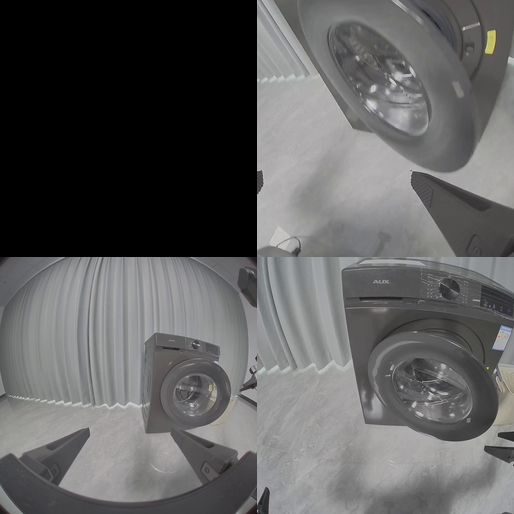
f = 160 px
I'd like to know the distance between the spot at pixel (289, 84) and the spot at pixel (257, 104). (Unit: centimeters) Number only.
42.0
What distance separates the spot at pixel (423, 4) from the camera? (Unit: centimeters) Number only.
27.4
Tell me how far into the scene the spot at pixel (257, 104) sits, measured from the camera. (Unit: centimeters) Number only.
127.0
